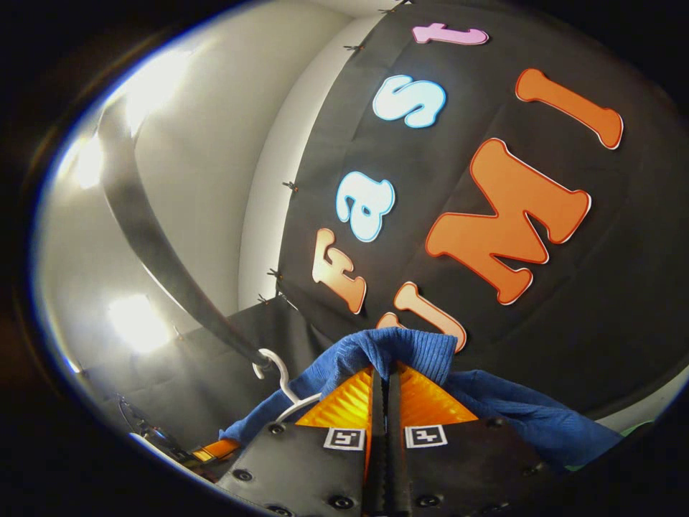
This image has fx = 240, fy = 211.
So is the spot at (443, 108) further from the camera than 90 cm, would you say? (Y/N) N.
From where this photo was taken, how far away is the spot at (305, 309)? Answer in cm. It's roughly 107.1 cm from the lens.
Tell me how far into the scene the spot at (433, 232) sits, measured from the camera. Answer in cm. Approximately 57.5 cm.
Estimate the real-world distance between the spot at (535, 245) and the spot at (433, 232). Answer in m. Looks like 0.269 m.
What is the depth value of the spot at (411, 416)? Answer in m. Close to 0.076 m.
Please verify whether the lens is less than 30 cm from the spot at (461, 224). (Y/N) N.
